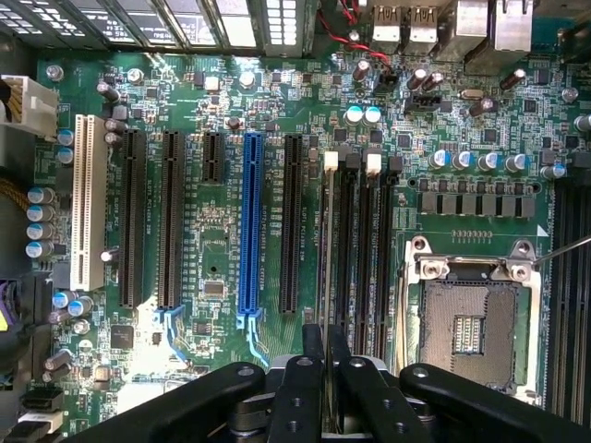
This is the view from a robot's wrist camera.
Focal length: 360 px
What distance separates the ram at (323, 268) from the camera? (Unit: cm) 19.1 centimeters
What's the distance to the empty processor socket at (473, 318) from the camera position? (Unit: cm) 19.1 centimeters
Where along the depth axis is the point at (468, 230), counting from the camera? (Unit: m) 0.192 meters
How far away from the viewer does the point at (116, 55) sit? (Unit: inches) 7.4 inches
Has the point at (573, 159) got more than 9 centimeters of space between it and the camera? yes
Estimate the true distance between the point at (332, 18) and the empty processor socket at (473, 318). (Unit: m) 0.168 meters
